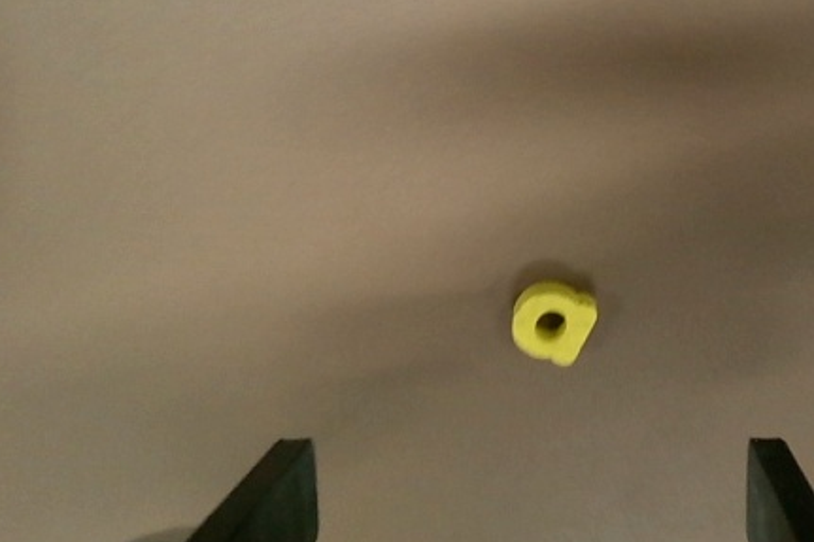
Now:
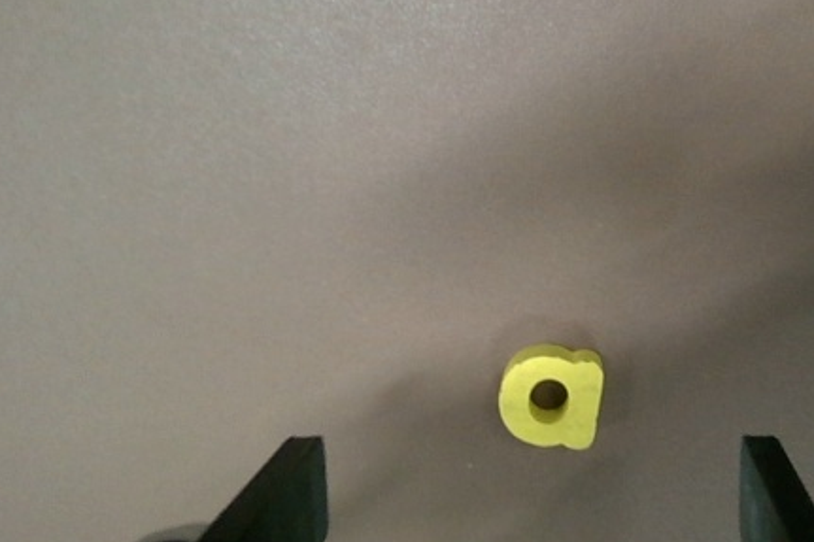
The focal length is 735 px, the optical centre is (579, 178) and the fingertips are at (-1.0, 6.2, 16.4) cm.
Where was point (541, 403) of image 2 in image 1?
[543, 324]
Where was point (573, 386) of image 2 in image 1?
[571, 320]
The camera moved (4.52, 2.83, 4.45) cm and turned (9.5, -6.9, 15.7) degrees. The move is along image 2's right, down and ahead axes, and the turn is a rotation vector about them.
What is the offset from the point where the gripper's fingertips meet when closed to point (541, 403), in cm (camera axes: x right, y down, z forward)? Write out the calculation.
In image 1: (543, 324)
Lens distortion: small
With the camera's turn undone = (543, 324) rotated by (-9.5, 6.9, -15.7) degrees = (692, 448)
Disparity in x = 692 - 541 = 151 px
Pixels from centre = 692 - 579 = 113 px
Depth = (focal length * move right - pixels from centre * move ahead) / disparity = (735 * 4.52 - 113 * 4.45) / 151 = (3322.2 - 502.85) / 151 = 2819.35 / 151 = 18.7 cm
Right of the camera = (x - centre x) * depth / focal length = (541 - 579) * 18.7 / 735 = -1.0 cm
Down from the camera = (y - centre y) * depth / focal length = (403 - 178) * 18.7 / 735 = 5.7 cm
Offset = (right, down, depth) - fingertips = (-1.0, 5.7, 18.7) - (-1.0, 6.2, 16.4) = (0.0, -0.5, 2.3) cm
Between the fingers? no
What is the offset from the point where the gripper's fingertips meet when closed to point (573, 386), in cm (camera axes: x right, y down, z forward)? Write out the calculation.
In image 1: (571, 320)
Lens distortion: small
With the camera's turn undone = (571, 320) rotated by (-9.5, 6.9, -15.7) degrees = (719, 437)
Disparity in x = 719 - 573 = 146 px
Pixels from centre = 719 - 579 = 140 px
Depth = (focal length * move right - pixels from centre * move ahead) / disparity = (735 * 4.52 - 140 * 4.45) / 146 = (3322.2 - 623) / 146 = 2699.2 / 146 = 18.5 cm
Right of the camera = (x - centre x) * depth / focal length = (573 - 579) * 18.5 / 735 = -0.2 cm
Down from the camera = (y - centre y) * depth / focal length = (386 - 178) * 18.5 / 735 = 5.2 cm
Offset = (right, down, depth) - fingertips = (-0.2, 5.2, 18.5) - (-1.0, 6.2, 16.4) = (0.8, -1.0, 2.1) cm
Between the fingers? no
